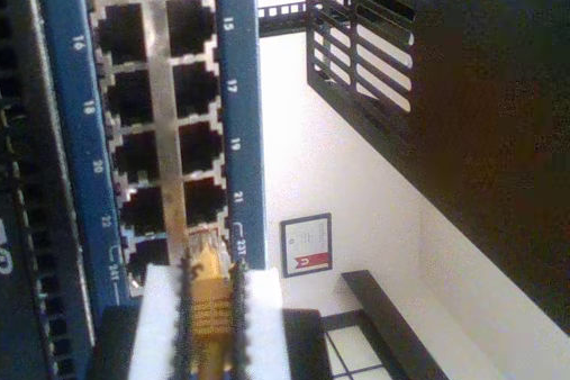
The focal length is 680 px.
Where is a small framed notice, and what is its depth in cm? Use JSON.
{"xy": [306, 247], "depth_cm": 402.8}
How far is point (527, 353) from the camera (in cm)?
317.7
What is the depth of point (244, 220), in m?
0.161
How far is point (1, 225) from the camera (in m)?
0.135
